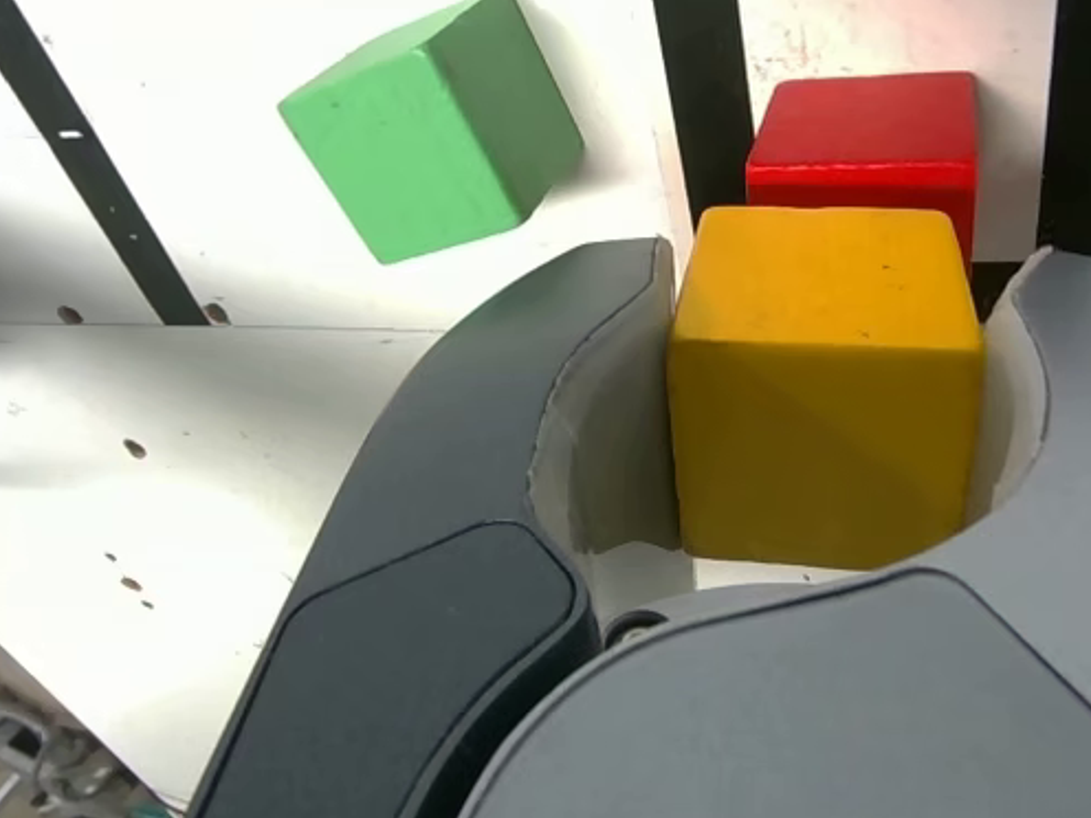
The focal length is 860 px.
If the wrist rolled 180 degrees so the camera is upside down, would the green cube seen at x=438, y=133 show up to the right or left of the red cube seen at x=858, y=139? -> Right.
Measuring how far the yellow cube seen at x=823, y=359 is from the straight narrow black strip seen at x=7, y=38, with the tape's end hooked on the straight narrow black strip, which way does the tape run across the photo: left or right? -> Right.
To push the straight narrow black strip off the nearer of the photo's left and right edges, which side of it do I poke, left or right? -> Right.
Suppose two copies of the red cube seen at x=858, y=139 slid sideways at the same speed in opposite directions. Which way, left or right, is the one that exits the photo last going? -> Left.
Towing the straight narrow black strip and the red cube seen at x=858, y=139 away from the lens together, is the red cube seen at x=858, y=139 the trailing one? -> Yes.
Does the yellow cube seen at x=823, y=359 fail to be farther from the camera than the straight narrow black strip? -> Yes.
